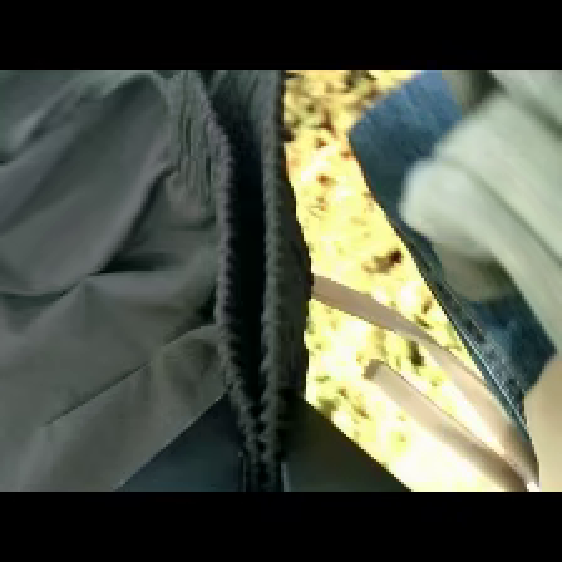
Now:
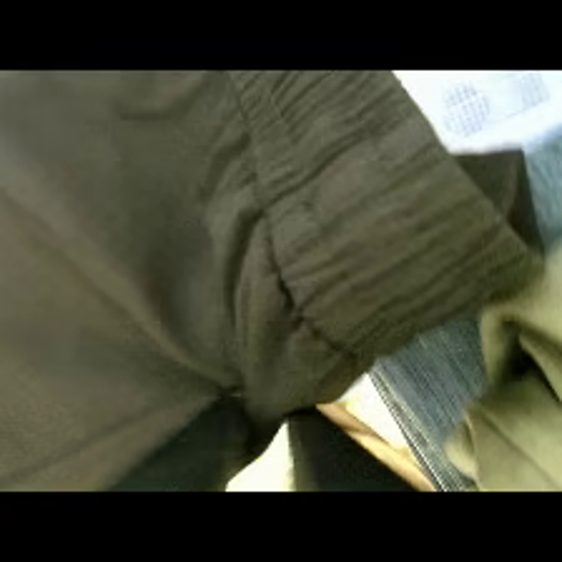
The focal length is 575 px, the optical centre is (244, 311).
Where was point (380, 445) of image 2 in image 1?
[433, 336]
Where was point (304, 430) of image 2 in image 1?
on the gripper
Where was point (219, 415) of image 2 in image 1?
on the gripper
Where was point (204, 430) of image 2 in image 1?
on the gripper
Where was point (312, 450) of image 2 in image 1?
on the gripper
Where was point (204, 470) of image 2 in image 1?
on the gripper
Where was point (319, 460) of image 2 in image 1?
on the gripper
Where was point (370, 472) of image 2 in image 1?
on the gripper
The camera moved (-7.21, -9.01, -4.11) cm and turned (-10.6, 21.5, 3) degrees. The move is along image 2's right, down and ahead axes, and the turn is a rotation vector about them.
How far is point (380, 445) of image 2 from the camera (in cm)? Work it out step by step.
Match in image 1: (433, 336)
Lens distortion: small
Corrected for the turn = (433, 336) rotated by (10.6, -21.5, -3) degrees = (209, 225)
Disparity in y = 225 - 445 = -220 px
Pixels from centre = 225 - 311 = -86 px
Depth = (focal length * move down - pixels from centre * move ahead) / disparity = (575 * (-9.01) - (-86) * (-4.11)) / (-220) = (-5180.75 - 353.46) / (-220) = -5534.21 / (-220) = 25.2 cm
